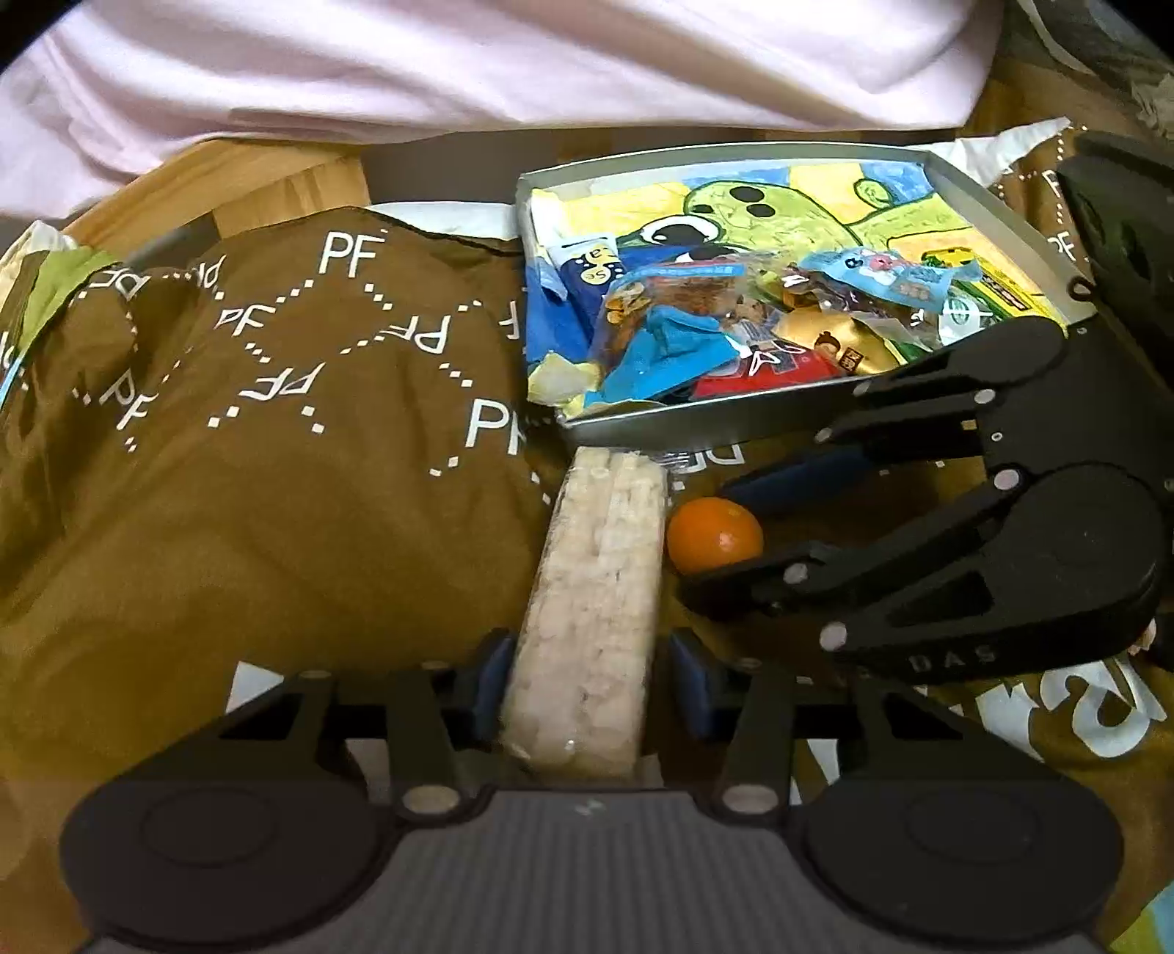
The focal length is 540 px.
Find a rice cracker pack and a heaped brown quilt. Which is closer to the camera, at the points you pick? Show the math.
Rice cracker pack: pixel (587, 608), depth ≈ 14.2 cm
Heaped brown quilt: pixel (257, 441), depth ≈ 17.1 cm
Depths: 14.2 < 17.1
Closer to the camera: rice cracker pack
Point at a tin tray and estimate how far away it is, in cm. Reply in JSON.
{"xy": [660, 429], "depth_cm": 20.7}
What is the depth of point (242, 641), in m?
0.117
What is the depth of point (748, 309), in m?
0.224
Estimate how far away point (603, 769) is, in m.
0.112
